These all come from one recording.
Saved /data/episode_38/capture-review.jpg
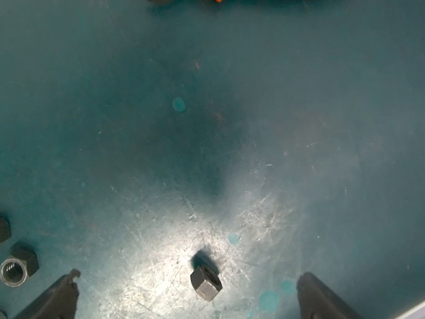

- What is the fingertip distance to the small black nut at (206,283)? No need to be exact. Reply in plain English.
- It measures 7 cm.
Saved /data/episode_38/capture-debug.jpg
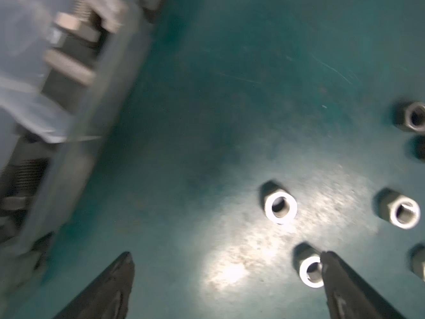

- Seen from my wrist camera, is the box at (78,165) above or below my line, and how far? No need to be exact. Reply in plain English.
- Offset is 1 cm up.
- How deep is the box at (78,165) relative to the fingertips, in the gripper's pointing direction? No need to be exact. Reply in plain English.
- Something like 7 cm.
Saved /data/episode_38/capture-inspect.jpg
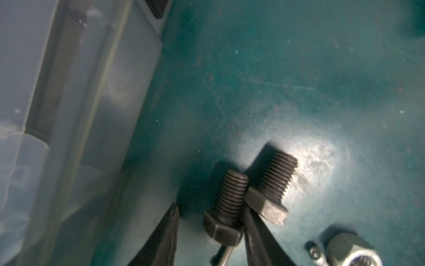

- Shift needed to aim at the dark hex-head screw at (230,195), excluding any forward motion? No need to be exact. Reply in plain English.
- 1 cm right and 2 cm up should do it.
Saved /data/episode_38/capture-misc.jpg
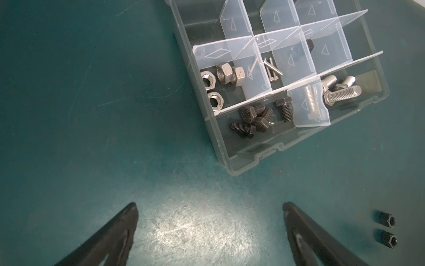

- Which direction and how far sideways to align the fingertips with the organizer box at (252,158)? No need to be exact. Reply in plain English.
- Roughly 5 cm right.
